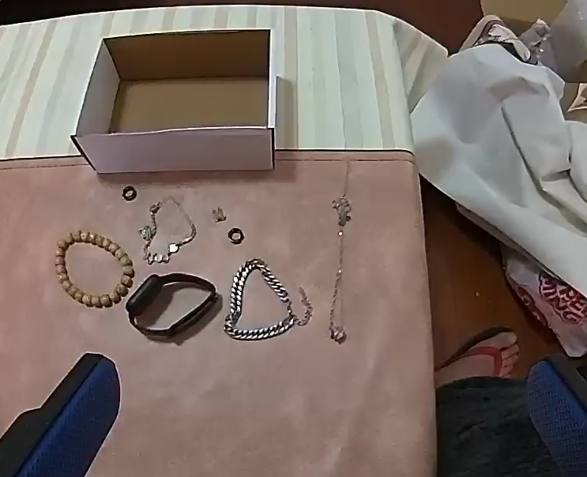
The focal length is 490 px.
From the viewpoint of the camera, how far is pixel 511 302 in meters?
0.860

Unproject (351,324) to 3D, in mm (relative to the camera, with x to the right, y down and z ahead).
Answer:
(49, 73, 410)

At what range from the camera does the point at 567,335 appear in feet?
2.529

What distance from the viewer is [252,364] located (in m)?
0.396

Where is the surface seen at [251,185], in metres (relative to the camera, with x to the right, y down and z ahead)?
(-0.040, -0.050, 0.457)

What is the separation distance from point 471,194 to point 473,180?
34mm

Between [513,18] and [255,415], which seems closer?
[255,415]

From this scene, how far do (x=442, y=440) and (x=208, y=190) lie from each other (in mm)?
325

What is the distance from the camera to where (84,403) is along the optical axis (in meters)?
0.091

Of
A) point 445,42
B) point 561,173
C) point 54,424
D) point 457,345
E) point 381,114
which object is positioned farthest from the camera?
point 445,42

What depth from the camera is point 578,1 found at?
88.6 centimetres

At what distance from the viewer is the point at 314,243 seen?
437 millimetres

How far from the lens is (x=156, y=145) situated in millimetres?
415

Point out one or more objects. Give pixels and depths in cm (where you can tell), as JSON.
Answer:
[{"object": "thin charm bracelet", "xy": [167, 229]}, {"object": "wooden bead bracelet", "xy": [95, 272]}, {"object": "thick silver chain", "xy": [258, 302]}, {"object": "long thin chain", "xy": [341, 267]}, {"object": "red sandal", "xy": [488, 351], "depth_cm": 78.7}, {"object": "black band", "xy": [171, 304]}]

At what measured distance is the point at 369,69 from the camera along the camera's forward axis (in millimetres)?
511

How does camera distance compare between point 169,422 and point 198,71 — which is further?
point 198,71

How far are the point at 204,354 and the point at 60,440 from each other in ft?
1.062

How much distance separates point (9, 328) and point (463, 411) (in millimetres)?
451
